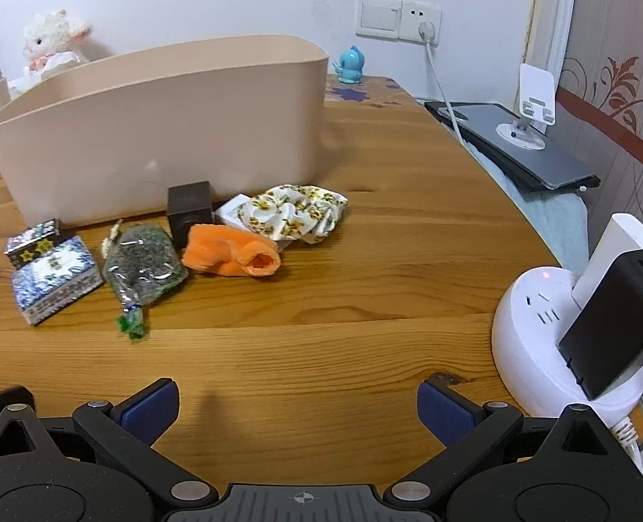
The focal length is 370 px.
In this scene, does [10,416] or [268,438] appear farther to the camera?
[268,438]

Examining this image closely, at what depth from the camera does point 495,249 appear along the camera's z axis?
0.277 metres

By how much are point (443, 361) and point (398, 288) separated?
5.9cm

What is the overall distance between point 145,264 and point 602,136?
786 mm

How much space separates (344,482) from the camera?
14.4cm

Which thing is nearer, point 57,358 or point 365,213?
point 57,358

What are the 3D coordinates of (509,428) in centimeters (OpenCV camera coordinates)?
(4.5, 3.8, 7.4)

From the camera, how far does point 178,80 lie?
21.1 cm

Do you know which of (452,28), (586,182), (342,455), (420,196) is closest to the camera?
(342,455)

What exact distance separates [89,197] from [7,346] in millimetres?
131

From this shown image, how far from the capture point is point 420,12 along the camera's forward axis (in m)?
0.602

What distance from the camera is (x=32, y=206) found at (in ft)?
0.787

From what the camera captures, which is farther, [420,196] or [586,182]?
[586,182]

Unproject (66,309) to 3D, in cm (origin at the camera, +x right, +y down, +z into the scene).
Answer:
(-17.3, 2.9, 20.9)

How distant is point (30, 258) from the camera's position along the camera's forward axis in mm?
234

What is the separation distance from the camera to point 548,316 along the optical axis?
0.598ft

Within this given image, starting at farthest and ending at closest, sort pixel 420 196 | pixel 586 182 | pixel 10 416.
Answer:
pixel 586 182 → pixel 420 196 → pixel 10 416

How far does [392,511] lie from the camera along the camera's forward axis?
4.9cm

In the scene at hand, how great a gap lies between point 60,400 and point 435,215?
30.4cm

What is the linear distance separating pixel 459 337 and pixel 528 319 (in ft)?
0.148

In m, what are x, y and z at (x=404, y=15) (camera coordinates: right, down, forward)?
(0.165, -0.483, 0.603)

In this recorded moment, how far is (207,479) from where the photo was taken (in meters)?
0.141

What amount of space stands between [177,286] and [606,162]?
0.757m
